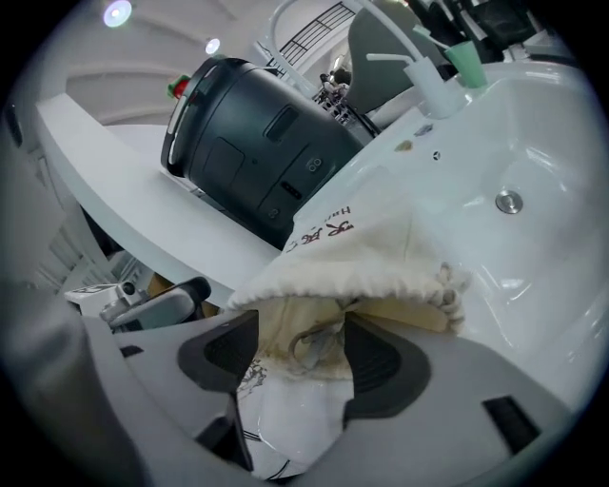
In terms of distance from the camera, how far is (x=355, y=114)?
1.758 ft

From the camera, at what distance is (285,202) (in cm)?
52.5

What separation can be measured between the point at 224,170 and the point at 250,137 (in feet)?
0.514

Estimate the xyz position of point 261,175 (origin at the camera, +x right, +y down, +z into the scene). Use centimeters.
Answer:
(-14.4, -22.9, 46.4)

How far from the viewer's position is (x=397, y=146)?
23.5cm

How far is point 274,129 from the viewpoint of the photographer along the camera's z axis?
1.235 ft

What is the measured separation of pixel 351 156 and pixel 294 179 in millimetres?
215

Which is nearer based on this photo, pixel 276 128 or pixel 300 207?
pixel 276 128

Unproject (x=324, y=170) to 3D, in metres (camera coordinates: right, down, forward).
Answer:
(0.073, -0.239, 0.455)

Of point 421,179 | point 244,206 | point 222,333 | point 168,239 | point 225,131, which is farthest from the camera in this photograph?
point 244,206

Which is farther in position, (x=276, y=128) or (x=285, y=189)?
(x=285, y=189)

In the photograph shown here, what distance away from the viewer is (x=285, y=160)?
43.3cm

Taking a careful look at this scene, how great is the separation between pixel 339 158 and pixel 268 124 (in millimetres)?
253

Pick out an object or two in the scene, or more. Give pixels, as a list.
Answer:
- bag (381,247)

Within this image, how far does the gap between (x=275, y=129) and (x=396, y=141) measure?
1.128 feet

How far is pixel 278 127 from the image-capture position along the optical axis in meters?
0.374

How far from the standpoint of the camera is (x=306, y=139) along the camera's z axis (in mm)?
399

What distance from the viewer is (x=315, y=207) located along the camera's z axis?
36.5 cm
